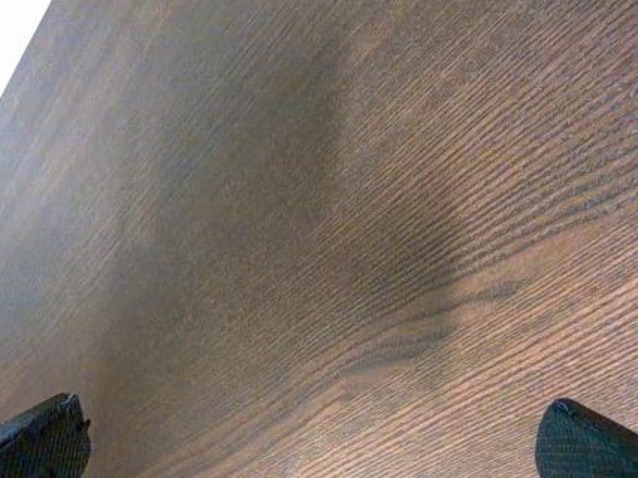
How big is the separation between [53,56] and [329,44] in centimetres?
29.3

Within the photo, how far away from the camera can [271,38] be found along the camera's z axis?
0.280 meters

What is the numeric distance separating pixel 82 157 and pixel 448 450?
13.38 inches

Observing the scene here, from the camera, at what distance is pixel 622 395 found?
17.8cm

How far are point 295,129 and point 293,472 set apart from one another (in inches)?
7.32

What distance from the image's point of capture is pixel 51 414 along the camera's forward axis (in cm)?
8.2

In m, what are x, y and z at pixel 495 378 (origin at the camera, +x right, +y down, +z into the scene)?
(0.074, 0.059, 0.203)

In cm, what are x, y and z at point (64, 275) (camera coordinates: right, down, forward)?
(-20.9, 3.0, 39.3)

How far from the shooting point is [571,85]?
0.192 m

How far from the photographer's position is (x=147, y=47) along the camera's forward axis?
345 mm

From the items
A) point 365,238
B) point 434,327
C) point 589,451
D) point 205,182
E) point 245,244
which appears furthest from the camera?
point 205,182

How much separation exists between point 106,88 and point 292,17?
179 millimetres

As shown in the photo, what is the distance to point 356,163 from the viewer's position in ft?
0.804

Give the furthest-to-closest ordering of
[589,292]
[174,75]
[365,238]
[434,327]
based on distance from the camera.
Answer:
[174,75] → [365,238] → [434,327] → [589,292]

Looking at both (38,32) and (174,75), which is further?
(38,32)

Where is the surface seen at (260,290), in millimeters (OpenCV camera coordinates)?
(-33, 29, 276)

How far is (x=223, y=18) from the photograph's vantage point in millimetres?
303

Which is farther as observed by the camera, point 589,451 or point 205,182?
point 205,182

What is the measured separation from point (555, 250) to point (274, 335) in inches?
5.89

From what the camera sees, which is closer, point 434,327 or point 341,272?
point 434,327

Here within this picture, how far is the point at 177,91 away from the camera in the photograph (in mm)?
325

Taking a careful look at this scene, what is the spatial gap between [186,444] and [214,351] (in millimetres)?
66

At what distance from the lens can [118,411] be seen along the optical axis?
1.133 feet
